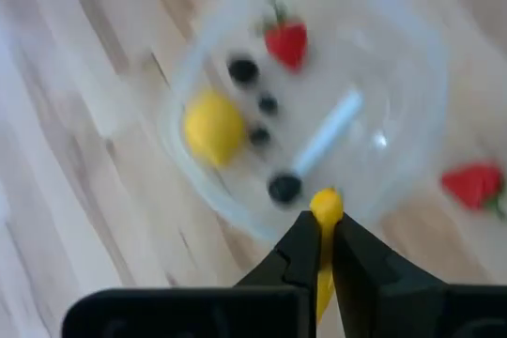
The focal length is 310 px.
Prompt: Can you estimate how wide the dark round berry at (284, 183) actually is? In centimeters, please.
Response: 2.5

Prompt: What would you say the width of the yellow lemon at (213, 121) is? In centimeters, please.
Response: 5.0

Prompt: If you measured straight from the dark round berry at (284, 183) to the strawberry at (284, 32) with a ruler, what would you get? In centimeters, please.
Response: 11.2

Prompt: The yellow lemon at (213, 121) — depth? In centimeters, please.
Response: 21.7

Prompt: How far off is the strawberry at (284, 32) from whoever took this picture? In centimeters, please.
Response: 22.1

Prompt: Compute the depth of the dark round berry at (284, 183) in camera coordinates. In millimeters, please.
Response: 234

